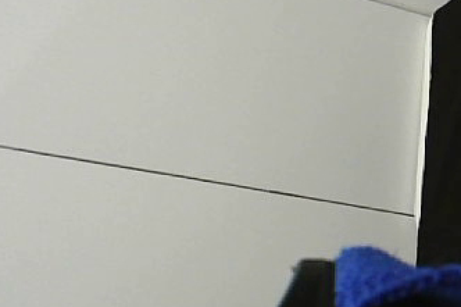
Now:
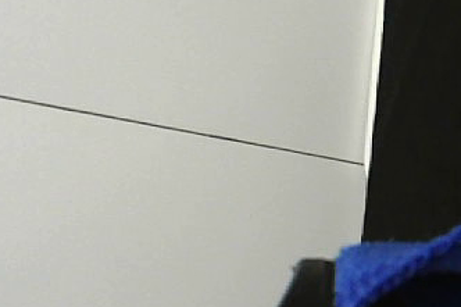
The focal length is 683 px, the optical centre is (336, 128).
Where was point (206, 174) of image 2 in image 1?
[266, 226]
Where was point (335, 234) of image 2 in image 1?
hidden
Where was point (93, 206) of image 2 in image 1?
[165, 256]
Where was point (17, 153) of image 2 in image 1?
[99, 207]
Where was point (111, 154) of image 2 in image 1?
[182, 208]
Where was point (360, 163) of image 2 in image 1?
[411, 214]
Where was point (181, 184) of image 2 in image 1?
[244, 235]
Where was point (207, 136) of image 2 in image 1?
[268, 191]
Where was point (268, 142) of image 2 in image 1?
[324, 196]
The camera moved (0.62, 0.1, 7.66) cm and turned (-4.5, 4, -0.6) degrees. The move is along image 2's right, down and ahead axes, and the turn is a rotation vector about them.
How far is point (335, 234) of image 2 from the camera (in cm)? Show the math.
Same point in image 1: hidden, so can't triangulate
Depth by eye ≈ 116.4 cm
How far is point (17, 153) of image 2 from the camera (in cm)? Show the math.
Same point in image 1: (99, 207)
Lens distortion: small
With the camera's turn undone = (99, 207) rotated by (4.5, -4, 0.6) degrees = (45, 152)
Parallax in x = 45 - 17 = 28 px
Pixels from centre = 45 - 336 = -291 px
Depth = (focal length * move right - pixels from centre * move ahead) / parallax = (683 * 0.62 - (-291) * 7.66) / 28 = (423.46 - (-2229.06)) / 28 = 2652.52 / 28 = 94.7 cm
